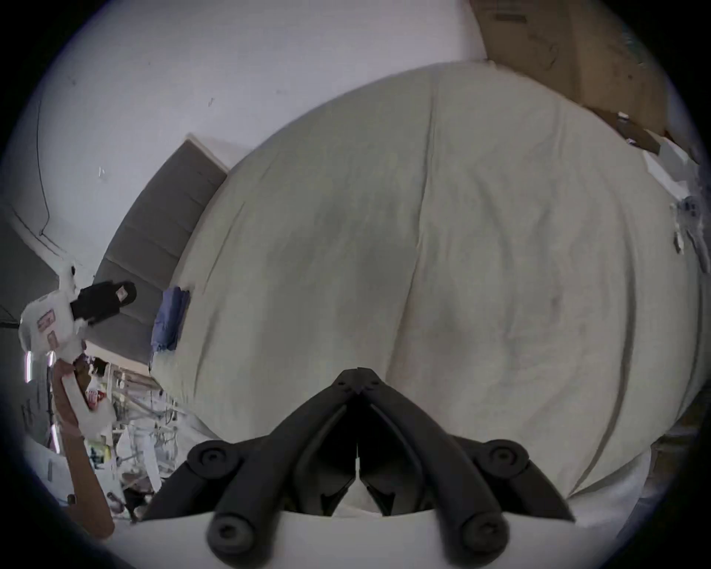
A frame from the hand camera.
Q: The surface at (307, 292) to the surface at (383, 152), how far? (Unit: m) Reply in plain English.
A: The direct distance between the surface at (307, 292) and the surface at (383, 152) works out to 0.261 m.
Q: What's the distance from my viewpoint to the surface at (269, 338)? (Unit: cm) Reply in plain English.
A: The distance from the camera to the surface at (269, 338) is 25.4 cm.
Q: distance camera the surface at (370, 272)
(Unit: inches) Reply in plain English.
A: The estimated depth of the surface at (370, 272) from the camera is 8.7 in.
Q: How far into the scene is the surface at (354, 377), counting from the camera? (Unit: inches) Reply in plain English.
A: From the lens, the surface at (354, 377) is about 3.5 in away.
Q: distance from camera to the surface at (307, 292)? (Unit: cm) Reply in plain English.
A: The depth of the surface at (307, 292) is 25.2 cm.
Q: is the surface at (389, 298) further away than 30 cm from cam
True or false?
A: False.
